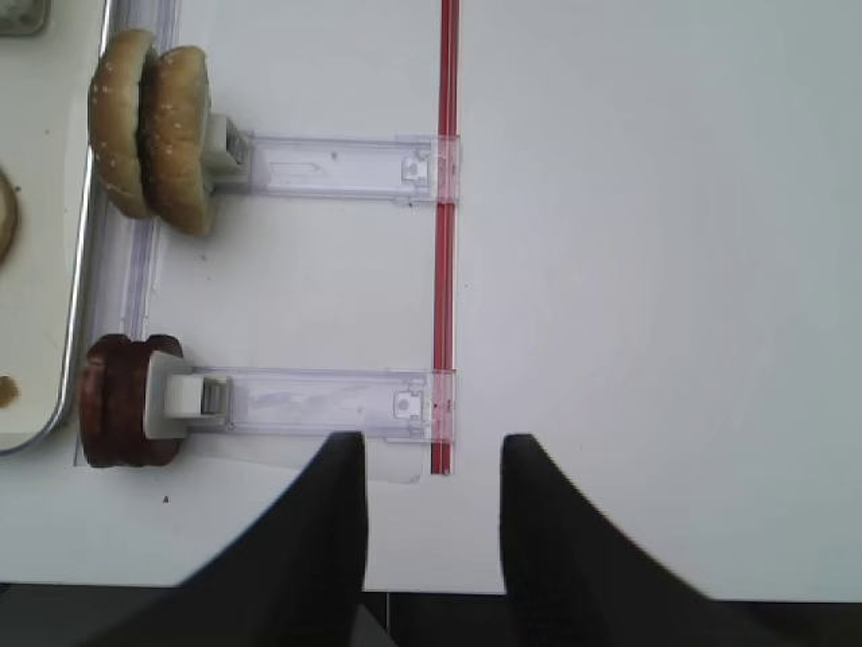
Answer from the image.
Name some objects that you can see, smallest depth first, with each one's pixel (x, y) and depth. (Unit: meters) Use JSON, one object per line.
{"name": "brown round food", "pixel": [115, 89], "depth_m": 0.274}
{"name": "brown round food", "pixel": [177, 96], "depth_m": 0.289}
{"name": "brown round food", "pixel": [113, 379], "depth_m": 0.289}
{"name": "brown round food", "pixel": [8, 388], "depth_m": 0.341}
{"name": "clear plastic rail", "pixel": [415, 406], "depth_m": 0.348}
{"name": "brown round food", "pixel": [8, 204], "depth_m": 0.351}
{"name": "red strip", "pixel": [445, 250], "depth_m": 0.364}
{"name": "clear plastic rail", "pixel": [419, 169], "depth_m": 0.372}
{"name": "white metal tray", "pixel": [45, 76], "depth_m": 0.372}

